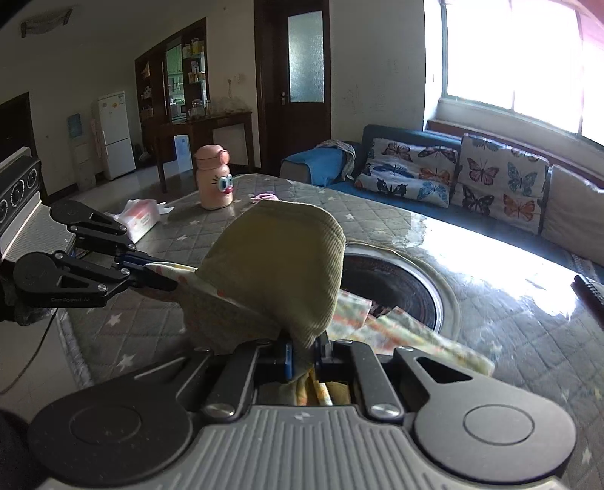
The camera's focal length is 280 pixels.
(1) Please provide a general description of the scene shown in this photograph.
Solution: A black gripper holds a pale yellowish cloth above a table covered with a grey quilted cloth patterned with stars, while another mechanical gripper reaches in from the left. A pink bottle and a tissue pack also rest on the table. Behind it are a blue sofa with butterfly-patterned cushions, a bright window, a dark door and a white refrigerator.
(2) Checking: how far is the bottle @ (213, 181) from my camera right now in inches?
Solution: From where the picture was taken, the bottle @ (213, 181) is about 23.9 inches away.
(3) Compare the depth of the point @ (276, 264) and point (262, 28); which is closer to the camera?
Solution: Comparing how far the point @ (276, 264) and point (262, 28) are from the camera, the nearer is the point @ (276, 264).
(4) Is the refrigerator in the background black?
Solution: No, it is white.
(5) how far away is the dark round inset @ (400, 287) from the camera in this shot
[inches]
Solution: Measured from the camera, the dark round inset @ (400, 287) is 15.6 inches away.
